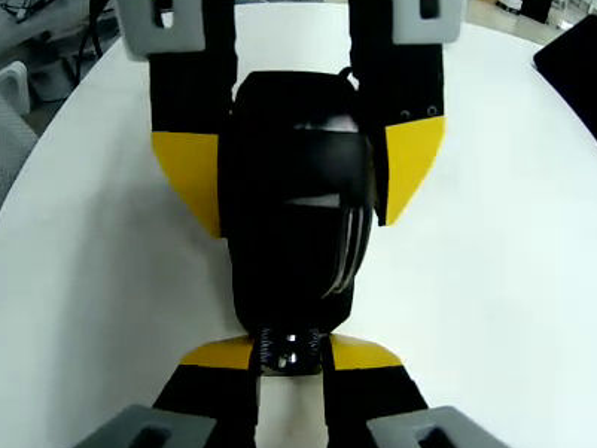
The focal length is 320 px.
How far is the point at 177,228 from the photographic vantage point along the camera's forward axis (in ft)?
0.516

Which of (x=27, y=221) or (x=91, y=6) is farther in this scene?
(x=91, y=6)

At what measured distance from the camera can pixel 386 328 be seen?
0.134 m

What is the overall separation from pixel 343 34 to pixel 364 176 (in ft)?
0.926

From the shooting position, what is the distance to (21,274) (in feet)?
0.432

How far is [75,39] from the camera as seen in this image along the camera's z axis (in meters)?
0.969

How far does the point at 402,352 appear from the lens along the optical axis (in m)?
0.128

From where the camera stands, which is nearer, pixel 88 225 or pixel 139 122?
pixel 88 225

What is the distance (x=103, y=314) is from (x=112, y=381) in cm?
3.4

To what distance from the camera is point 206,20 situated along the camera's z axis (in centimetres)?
6.5

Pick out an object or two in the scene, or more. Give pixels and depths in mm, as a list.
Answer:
- case [299,195]: 79 mm

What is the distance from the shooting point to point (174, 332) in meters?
0.128

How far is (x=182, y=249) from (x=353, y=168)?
0.345 feet

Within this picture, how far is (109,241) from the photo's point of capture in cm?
15.0

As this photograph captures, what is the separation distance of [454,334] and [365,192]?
0.098 meters

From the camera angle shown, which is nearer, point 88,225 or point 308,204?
point 308,204

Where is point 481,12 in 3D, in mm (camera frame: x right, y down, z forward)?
(2165, -2323, 2565)

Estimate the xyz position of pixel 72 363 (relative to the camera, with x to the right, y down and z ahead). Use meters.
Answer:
(-0.106, 0.071, 0.112)
